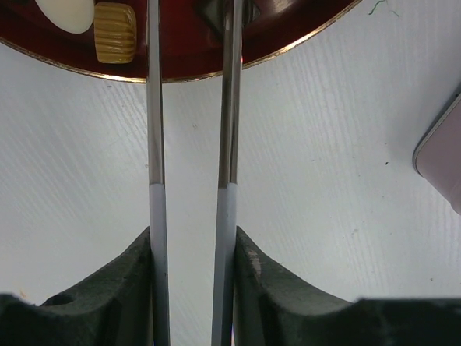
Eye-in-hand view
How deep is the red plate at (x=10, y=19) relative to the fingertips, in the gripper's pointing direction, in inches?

~4 inches

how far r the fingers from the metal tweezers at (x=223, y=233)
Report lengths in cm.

~4 centimetres

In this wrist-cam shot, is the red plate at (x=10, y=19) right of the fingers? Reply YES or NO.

NO

